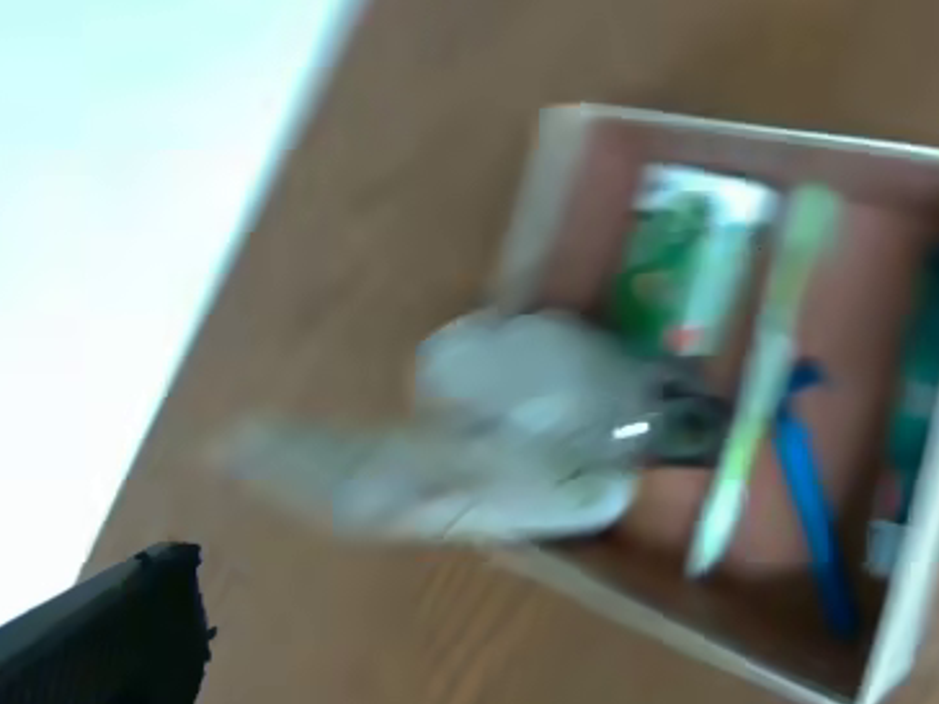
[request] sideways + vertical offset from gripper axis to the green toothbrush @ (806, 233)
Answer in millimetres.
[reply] 105 millimetres to the right; 81 millimetres down.
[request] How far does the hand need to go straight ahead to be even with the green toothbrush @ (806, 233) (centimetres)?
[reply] About 29.8 centimetres.
